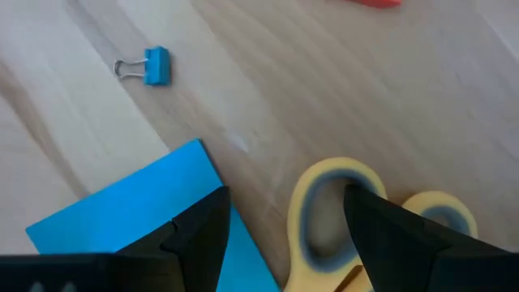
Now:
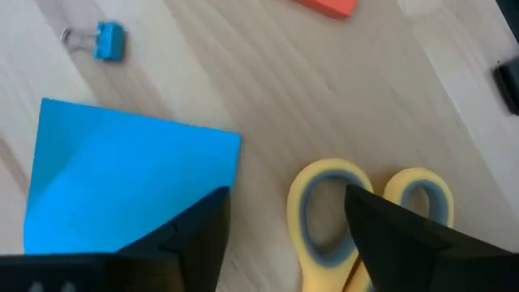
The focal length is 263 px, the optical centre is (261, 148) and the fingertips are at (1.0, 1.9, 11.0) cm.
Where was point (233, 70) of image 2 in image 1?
[278, 77]
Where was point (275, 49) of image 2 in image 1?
[321, 50]
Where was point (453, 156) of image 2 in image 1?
out of view
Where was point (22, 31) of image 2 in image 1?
[79, 67]
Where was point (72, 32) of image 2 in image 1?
[122, 62]
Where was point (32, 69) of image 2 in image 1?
[91, 102]
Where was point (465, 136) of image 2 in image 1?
out of view
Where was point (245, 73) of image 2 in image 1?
[291, 78]
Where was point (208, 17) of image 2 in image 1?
[248, 28]
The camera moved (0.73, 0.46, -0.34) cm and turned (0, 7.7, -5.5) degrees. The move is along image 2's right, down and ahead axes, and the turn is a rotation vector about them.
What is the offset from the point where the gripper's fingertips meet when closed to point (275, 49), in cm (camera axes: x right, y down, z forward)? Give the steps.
Match in image 1: (321, 50)
Lens distortion: small
With the camera's turn undone = (321, 50) rotated by (0, -7.7, 5.5) degrees = (294, 57)
Disparity in x = 294 - 275 = 19 px
Pixels from centre = 294 - 261 = 33 px
Depth = (focal length * move right - pixels from centre * move ahead) / disparity = (263 * 0.73 - 33 * (-0.34)) / 19 = (191.99 - (-11.22)) / 19 = 203.21 / 19 = 10.7 cm
Right of the camera = (x - centre x) * depth / focal length = (275 - 261) * 10.7 / 263 = 0.6 cm
Down from the camera = (y - centre y) * depth / focal length = (49 - 148) * 10.7 / 263 = -4.0 cm
From the fingertips = (right, down, depth) - fingertips = (0.6, -4.0, 10.7) - (1.0, 1.9, 11.0) = (-0.4, -5.9, -0.3) cm
Is that point where the fingertips would close? no
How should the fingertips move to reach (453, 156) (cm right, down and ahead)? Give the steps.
Match in image 1: out of view, so can't triangulate
Estimated depth: about 11.2 cm
Right of the camera = (x - centre x) * depth / focal length = (453 - 261) * 11.2 / 263 = 8.2 cm
Down from the camera = (y - centre y) * depth / focal length = (156 - 148) * 11.2 / 263 = 0.3 cm
From the fingertips = (right, down, depth) - fingertips = (8.2, 0.3, 11.2) - (1.0, 1.9, 11.0) = (7.2, -1.6, 0.2) cm
Is that point where the fingertips would close? no
